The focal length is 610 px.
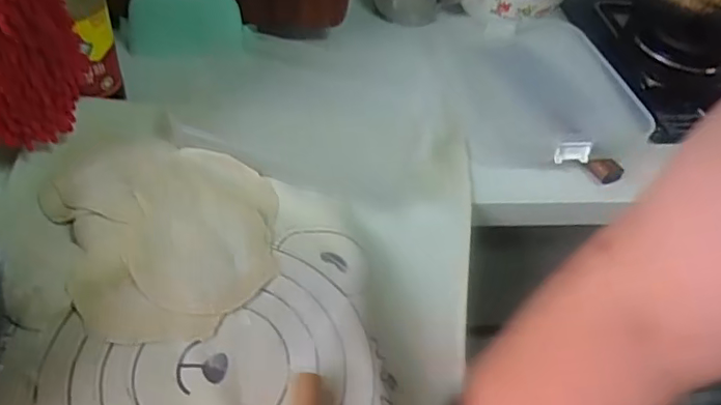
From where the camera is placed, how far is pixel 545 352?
333mm

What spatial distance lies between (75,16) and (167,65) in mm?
197

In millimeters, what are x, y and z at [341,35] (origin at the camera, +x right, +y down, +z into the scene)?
(-27, -238, 869)

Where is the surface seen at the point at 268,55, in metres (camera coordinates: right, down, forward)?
(-0.132, -0.210, 0.869)

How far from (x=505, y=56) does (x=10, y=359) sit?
735 millimetres

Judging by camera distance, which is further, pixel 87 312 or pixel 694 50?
pixel 694 50

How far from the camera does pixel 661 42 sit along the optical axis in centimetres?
98.7

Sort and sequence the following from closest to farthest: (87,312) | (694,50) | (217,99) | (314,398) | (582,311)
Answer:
(582,311), (314,398), (87,312), (217,99), (694,50)

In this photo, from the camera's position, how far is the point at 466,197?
0.710m

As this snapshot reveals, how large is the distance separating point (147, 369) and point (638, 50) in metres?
0.869

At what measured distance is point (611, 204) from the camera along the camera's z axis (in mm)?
742

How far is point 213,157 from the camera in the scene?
0.682 metres

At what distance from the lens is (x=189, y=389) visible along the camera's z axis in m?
0.514

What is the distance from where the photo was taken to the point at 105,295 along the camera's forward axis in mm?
546

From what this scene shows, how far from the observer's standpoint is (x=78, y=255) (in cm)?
56.5

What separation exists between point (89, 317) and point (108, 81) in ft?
0.968

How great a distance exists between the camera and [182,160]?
0.680m

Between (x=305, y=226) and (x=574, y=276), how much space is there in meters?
0.366

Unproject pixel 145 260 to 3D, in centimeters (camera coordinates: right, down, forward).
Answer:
(-20.2, 5.5, 56.7)

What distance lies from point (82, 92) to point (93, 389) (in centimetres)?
34.4

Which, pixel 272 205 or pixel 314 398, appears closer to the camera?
pixel 314 398

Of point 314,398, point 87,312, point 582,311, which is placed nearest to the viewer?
point 582,311

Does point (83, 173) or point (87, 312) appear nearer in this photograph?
point (87, 312)
